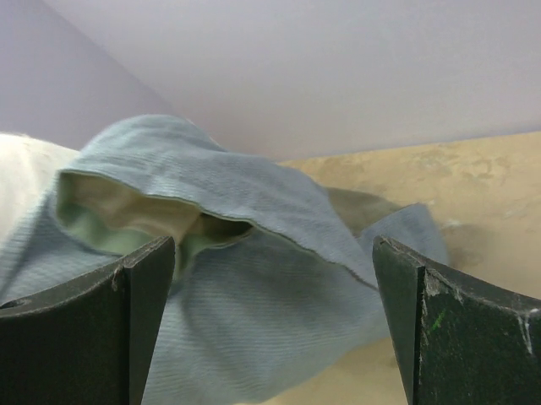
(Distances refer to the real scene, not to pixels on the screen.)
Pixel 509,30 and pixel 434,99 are 122 millimetres apart.
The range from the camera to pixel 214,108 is 725 millimetres.
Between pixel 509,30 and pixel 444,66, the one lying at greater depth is pixel 444,66.
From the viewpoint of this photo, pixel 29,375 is 65 millimetres away.
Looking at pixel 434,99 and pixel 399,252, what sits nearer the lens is pixel 399,252.
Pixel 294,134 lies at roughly 685 millimetres from the camera.
